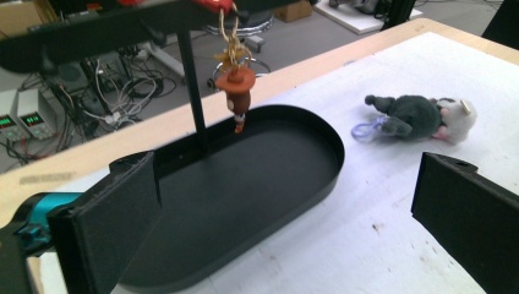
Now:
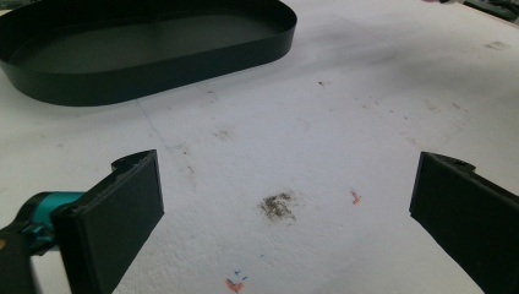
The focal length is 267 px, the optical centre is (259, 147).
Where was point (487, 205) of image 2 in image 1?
on the gripper
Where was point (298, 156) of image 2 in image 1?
out of view
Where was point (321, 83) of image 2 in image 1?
[375, 227]
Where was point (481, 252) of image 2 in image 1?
on the gripper
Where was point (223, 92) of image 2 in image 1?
[284, 256]
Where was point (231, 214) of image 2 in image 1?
out of view
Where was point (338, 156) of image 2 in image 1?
out of view
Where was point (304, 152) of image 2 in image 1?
out of view
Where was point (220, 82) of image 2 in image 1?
[280, 240]
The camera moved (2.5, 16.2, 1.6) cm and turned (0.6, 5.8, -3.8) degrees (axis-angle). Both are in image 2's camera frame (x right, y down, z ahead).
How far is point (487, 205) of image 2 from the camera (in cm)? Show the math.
Same point in image 1: it moves with the camera, so can't triangulate
Depth ≈ 6.6 cm
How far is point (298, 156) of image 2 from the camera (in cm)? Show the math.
Same point in image 1: out of view, so can't triangulate
Depth ≈ 20.4 cm
